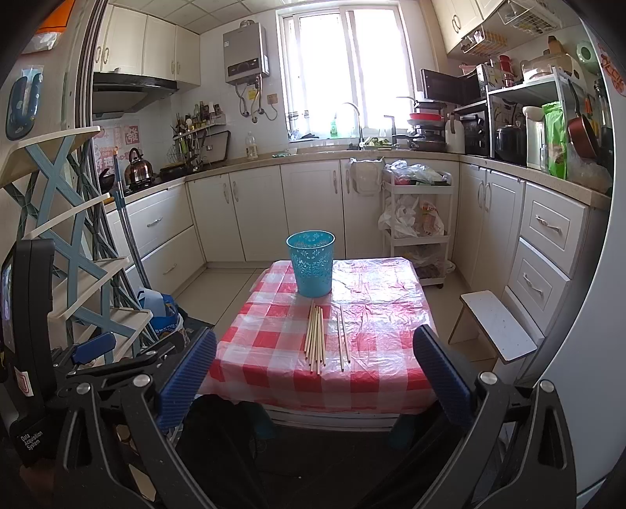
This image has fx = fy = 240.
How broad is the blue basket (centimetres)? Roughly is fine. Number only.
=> 11
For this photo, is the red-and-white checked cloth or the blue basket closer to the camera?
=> red-and-white checked cloth
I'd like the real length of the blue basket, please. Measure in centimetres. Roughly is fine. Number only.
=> 20
